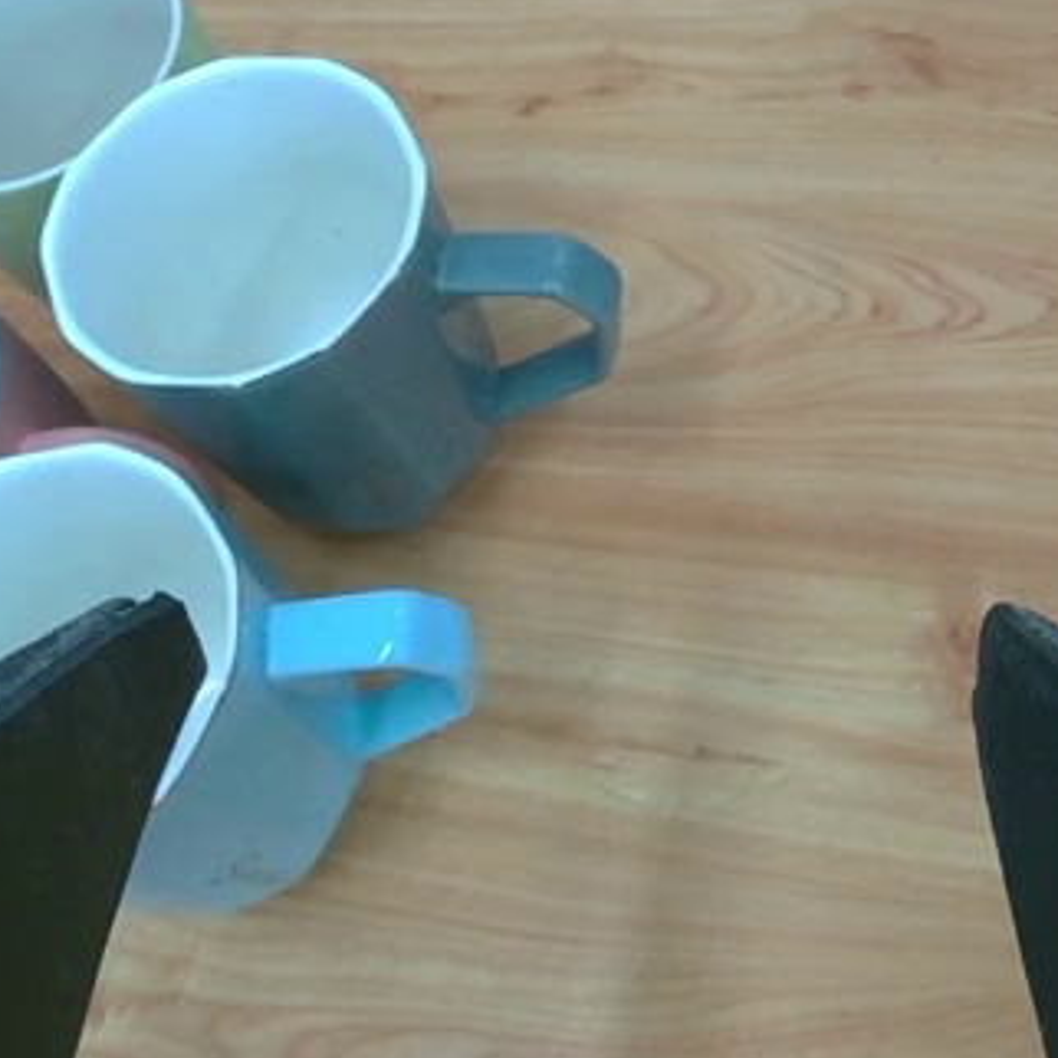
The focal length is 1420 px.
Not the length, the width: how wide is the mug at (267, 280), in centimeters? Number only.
7.7
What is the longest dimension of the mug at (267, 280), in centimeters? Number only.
11.0
